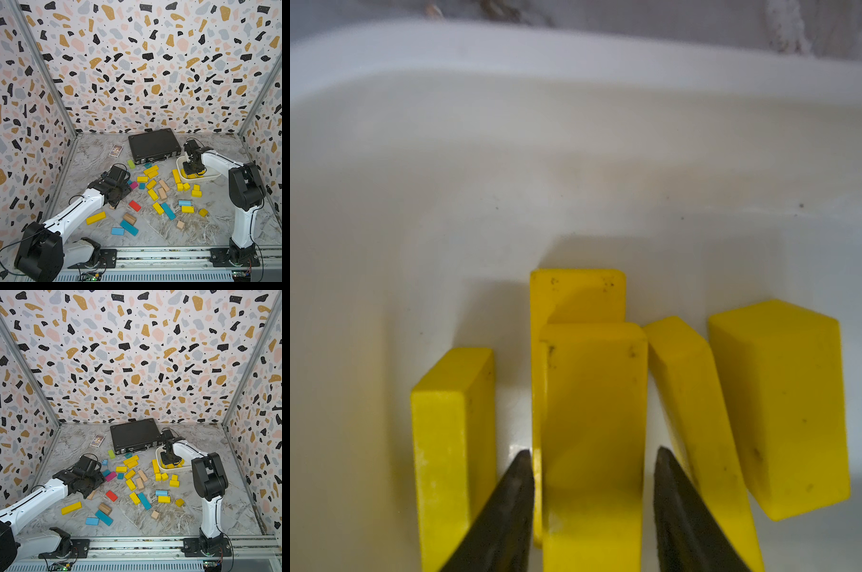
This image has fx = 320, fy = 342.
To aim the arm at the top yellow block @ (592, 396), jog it 0.1 cm left and 2.4 cm up.
